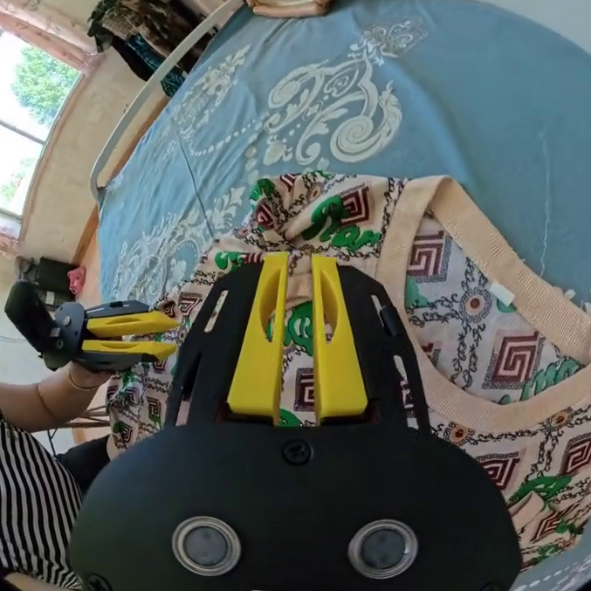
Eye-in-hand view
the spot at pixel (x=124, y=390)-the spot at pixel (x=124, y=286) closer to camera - the spot at pixel (x=124, y=390)
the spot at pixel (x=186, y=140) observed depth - 463 mm
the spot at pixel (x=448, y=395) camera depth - 170 mm
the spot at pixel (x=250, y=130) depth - 344 mm
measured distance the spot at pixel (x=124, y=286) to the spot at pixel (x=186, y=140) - 379 mm
